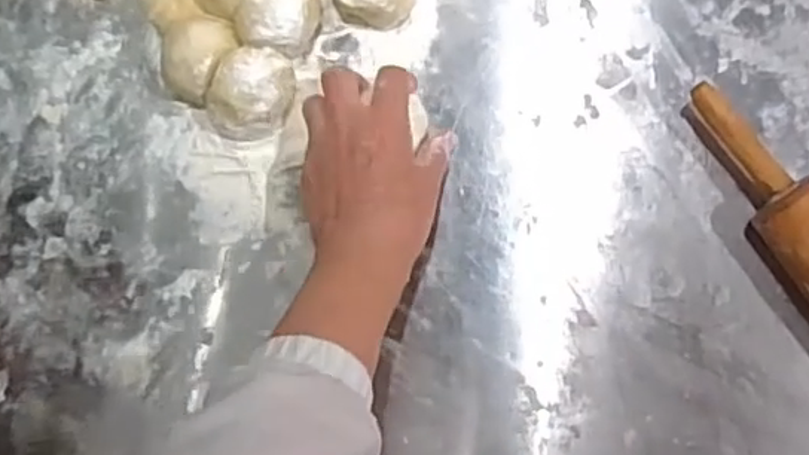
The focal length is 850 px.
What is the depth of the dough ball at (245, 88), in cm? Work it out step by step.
Edges: (251, 46), (251, 141)
Physical span: about 6.3 cm
Span in the image = 141 - 46 = 95 px
Distance = focal length * physical span / span in the image = 850 * 6.3 / 95 = 56.4 cm
